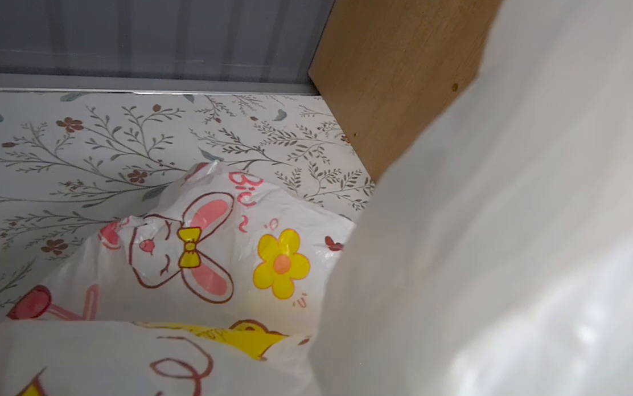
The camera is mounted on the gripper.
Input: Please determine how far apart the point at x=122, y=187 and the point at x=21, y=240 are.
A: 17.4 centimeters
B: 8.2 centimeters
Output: B: 8.2 centimeters
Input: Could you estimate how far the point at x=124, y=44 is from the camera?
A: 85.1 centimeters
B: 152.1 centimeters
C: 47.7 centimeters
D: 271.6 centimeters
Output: C: 47.7 centimeters
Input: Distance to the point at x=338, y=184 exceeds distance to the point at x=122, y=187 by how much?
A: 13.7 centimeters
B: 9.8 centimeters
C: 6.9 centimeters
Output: B: 9.8 centimeters
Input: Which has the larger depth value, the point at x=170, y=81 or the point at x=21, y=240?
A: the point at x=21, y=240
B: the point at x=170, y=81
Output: B: the point at x=170, y=81
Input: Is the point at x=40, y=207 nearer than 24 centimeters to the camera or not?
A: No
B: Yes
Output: A: No
